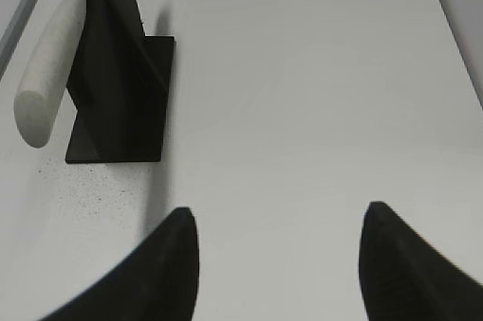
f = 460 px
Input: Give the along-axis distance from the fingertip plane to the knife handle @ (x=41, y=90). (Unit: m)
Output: Roughly 0.14 m.
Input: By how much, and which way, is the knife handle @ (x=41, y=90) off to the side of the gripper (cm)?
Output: 13 cm left, roughly.
